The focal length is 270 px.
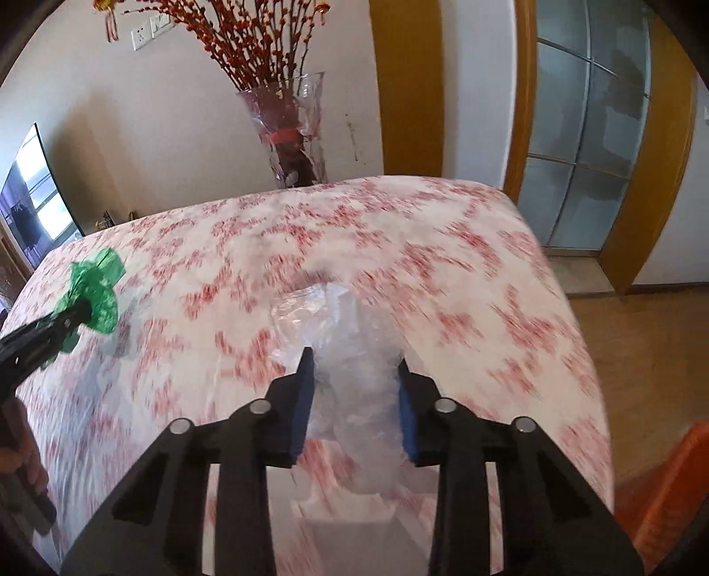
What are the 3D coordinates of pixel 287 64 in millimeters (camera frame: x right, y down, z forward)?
(-94, -325, 284)

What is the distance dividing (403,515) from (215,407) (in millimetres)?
127

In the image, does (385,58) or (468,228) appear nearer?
(468,228)

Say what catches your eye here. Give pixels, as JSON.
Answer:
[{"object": "green bag", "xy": [98, 279]}, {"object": "glazed wooden door", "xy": [576, 146]}, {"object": "crumpled clear plastic bag", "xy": [328, 310]}]

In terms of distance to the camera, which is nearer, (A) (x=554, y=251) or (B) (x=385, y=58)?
(B) (x=385, y=58)

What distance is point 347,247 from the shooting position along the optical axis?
0.233 meters

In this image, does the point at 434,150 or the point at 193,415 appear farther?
the point at 434,150

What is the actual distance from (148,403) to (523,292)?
29.6cm

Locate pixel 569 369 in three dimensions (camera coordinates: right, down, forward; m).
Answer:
(0.145, 0.053, 0.134)

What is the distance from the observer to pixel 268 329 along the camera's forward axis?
183mm

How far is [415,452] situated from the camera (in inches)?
2.54

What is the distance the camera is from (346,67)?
0.483 metres

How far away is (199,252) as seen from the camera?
0.258 meters

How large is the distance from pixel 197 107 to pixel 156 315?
2.292 feet

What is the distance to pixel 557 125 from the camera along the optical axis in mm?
714

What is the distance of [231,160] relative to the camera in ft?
2.273

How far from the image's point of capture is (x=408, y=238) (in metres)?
0.235

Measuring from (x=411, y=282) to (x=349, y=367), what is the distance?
104 mm
